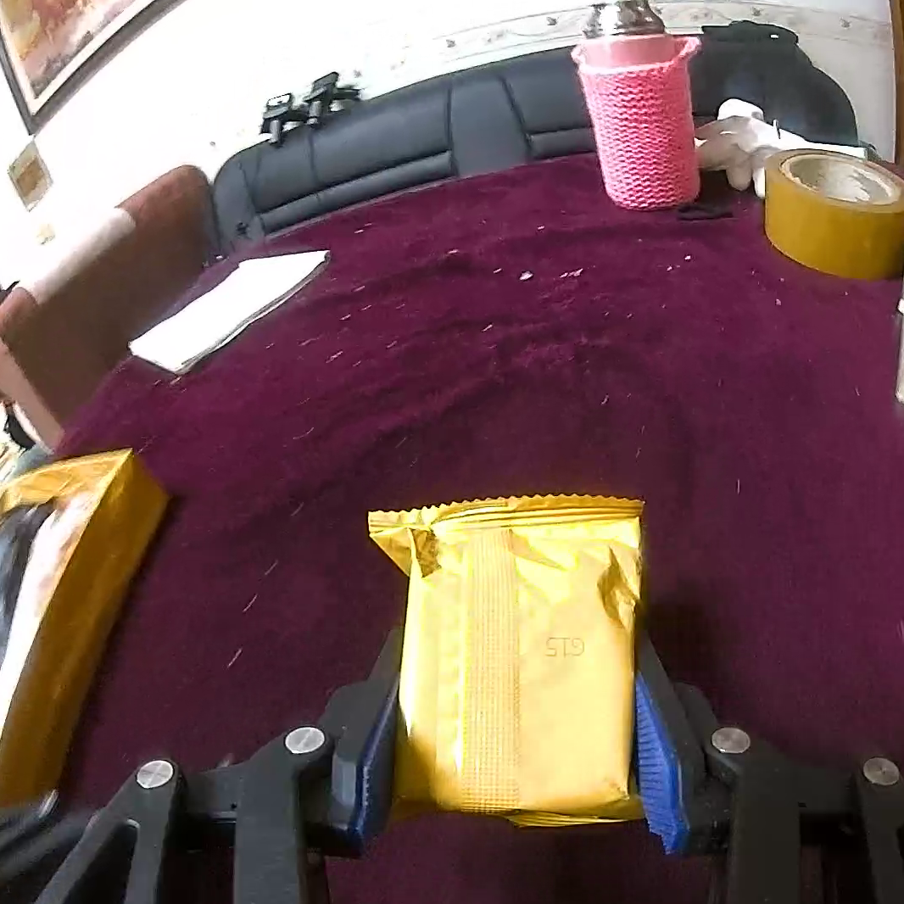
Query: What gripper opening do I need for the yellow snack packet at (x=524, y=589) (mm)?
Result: Roughly 46 mm
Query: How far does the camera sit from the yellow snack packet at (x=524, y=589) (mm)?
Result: Roughly 108 mm
